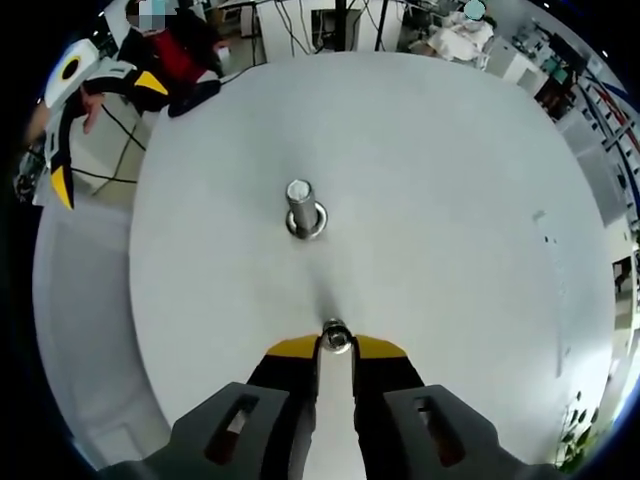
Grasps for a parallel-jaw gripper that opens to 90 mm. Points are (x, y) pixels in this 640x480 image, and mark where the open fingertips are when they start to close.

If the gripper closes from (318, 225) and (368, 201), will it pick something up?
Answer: No

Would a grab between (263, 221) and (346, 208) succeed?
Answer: Yes

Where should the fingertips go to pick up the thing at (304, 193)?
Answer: [[279, 231], [328, 192]]

